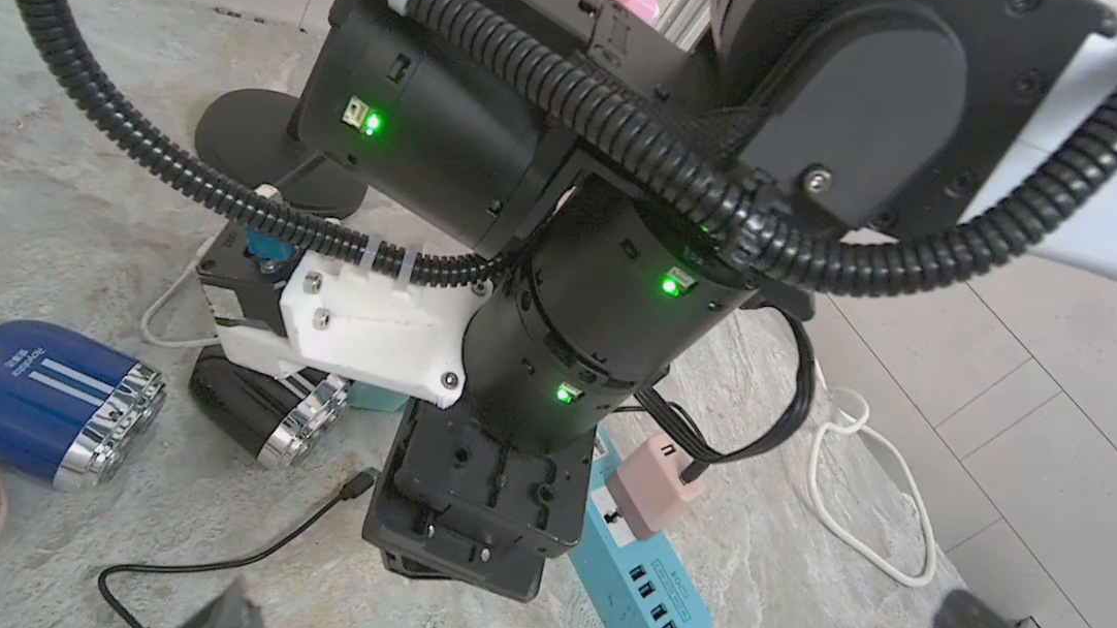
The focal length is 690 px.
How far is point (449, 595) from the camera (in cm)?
35.5
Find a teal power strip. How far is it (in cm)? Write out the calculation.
Position in the image: (642, 593)
Edge pixels: (582, 580), (662, 534)
Span in the image = sqrt((662 - 582)^2 + (580 - 534)^2) = 92 px
Physical span: about 5.7 cm
Distance = focal length * physical span / span in the image = 690 * 5.7 / 92 = 42.8 cm
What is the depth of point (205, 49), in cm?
52.0
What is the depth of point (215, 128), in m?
0.450
